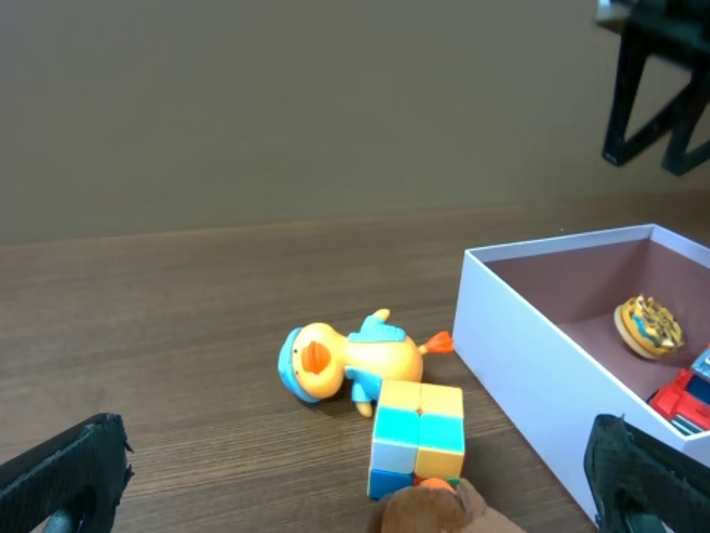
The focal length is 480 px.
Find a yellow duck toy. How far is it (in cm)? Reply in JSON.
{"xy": [373, 356], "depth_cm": 32.7}
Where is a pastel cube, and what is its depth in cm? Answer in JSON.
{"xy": [441, 399], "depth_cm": 28.4}
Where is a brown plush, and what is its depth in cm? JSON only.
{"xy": [422, 510], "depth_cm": 20.7}
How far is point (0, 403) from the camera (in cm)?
33.7
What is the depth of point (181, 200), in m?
0.585
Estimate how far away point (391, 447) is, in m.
0.254
